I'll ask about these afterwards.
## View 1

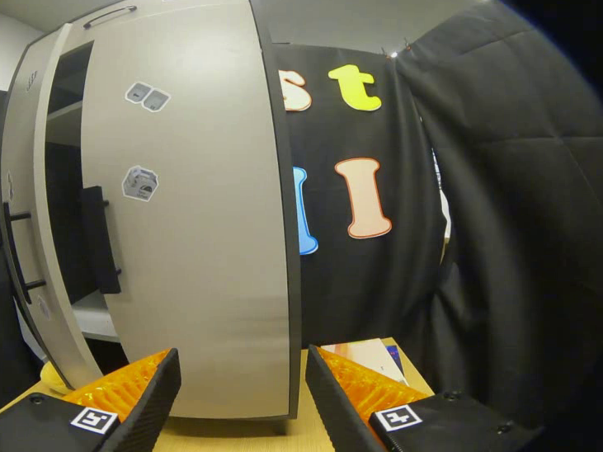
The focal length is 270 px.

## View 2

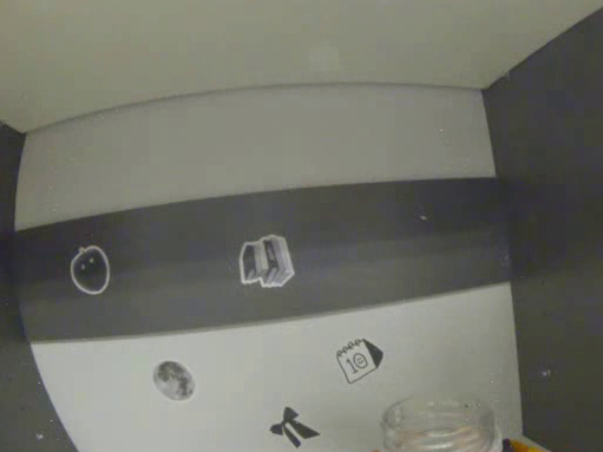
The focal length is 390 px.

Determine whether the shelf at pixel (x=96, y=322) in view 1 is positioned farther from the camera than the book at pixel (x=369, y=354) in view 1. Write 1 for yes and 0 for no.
0

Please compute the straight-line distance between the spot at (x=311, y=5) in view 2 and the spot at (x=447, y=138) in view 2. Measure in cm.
20.4

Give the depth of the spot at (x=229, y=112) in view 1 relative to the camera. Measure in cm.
27.2

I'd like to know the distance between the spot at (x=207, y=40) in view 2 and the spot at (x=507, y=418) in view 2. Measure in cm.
48.1

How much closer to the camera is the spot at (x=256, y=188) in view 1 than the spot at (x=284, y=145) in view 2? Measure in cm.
4.6

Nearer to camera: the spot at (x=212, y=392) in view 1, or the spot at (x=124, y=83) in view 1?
spot at (x=124, y=83) in view 1

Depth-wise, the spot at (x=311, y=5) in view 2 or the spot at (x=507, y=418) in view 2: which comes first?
spot at (x=311, y=5) in view 2

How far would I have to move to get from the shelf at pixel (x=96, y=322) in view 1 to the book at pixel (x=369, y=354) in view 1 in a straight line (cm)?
64.9

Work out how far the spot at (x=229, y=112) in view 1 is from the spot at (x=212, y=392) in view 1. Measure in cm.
47.3

